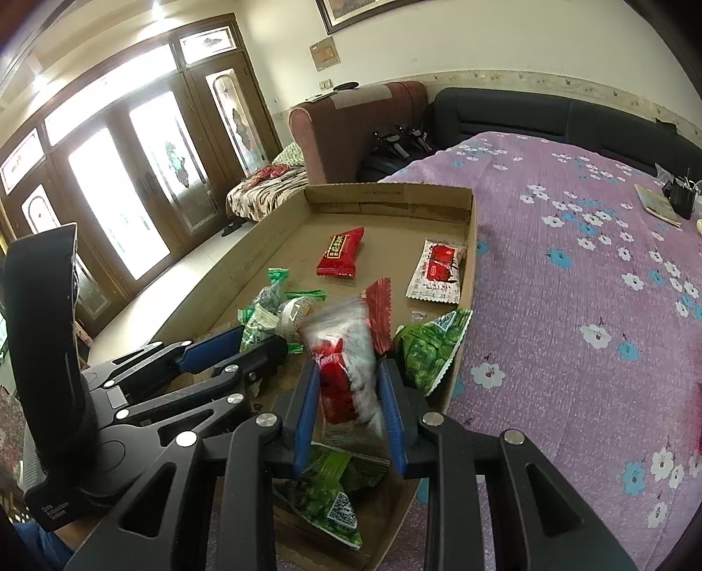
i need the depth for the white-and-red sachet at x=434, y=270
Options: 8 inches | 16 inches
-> 8 inches
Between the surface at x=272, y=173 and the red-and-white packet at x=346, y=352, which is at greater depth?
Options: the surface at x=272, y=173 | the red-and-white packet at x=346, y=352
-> the surface at x=272, y=173
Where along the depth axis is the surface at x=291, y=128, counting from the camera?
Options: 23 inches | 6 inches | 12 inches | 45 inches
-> 45 inches
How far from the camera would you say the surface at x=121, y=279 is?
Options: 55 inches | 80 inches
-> 80 inches
